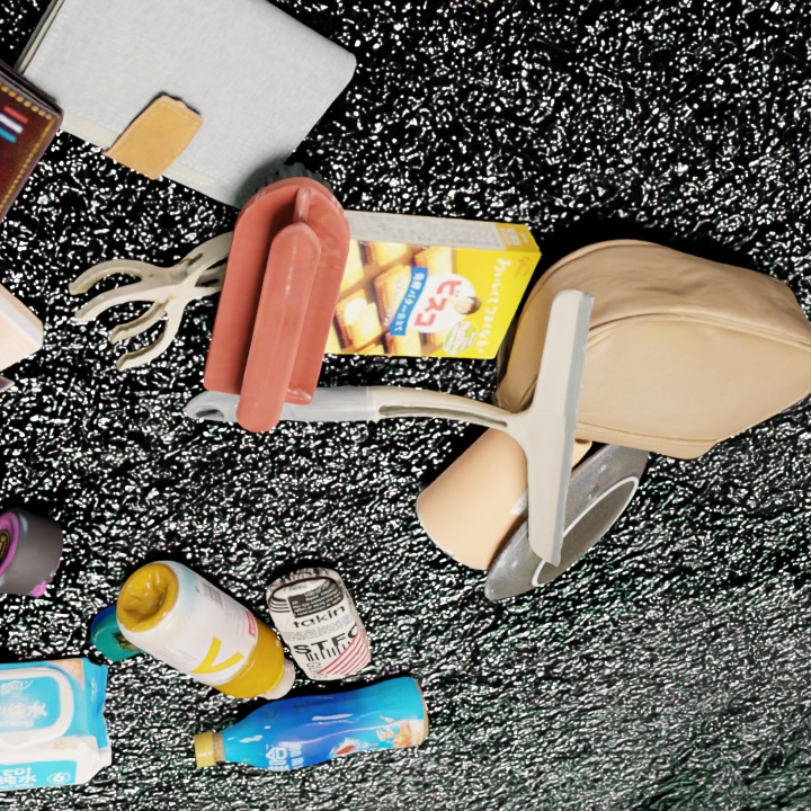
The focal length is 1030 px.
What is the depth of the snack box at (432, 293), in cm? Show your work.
Edge pixels: (340, 285), (528, 284)
Physical size ≈ 11.2 cm
Size in the image = √((528 - 340)² + (285 - 284)²) = 188 px
Distance from the camera = focal length · physical size / size in the image = 1030 · 11.2 / 188 = 61.4 cm
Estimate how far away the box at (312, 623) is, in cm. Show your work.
Edge pixels: (294, 570), (342, 678)
Physical size ≈ 10.0 cm
Size in the image = √((342 - 294)² + (678 - 570)²) = 118 px
Distance from the camera = focal length · physical size / size in the image = 1030 · 10.0 / 118 = 87.3 cm
